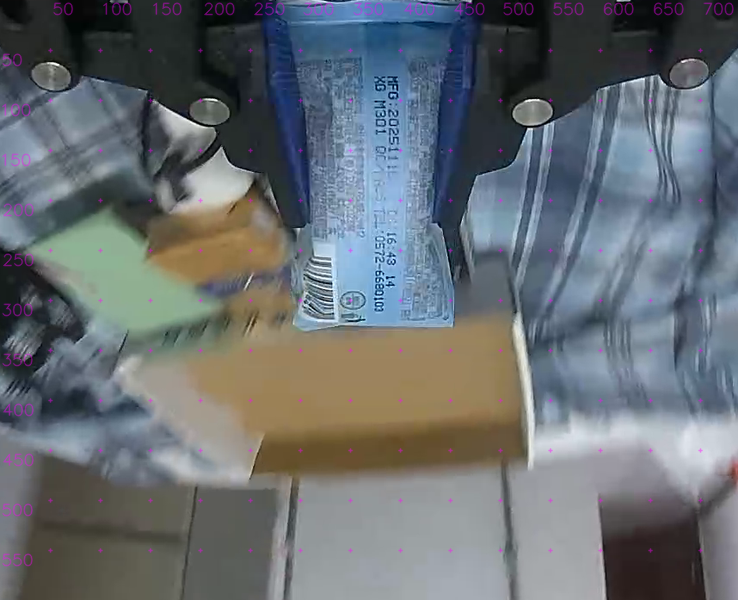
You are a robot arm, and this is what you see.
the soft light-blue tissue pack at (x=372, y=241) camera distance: 116 millimetres.
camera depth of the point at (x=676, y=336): 264 millimetres.
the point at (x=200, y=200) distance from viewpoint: 190 millimetres.
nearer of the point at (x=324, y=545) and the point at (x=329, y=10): The point at (x=329, y=10).
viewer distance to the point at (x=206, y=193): 188 millimetres.
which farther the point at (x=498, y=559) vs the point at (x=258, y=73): The point at (x=498, y=559).
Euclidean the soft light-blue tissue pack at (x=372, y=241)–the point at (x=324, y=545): 1484 millimetres.
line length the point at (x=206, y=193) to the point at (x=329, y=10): 113 millimetres.
